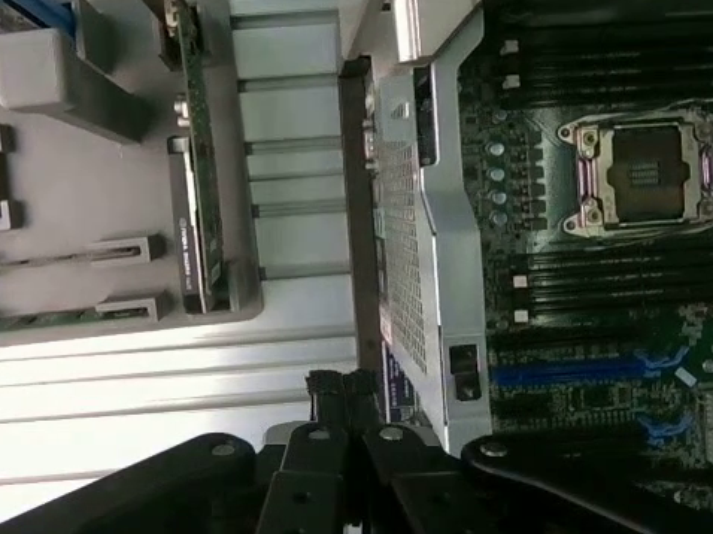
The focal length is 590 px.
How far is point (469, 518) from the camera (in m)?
0.078
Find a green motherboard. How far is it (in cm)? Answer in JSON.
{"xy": [624, 145], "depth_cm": 35.1}
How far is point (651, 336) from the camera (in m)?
0.356
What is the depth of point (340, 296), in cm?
37.1
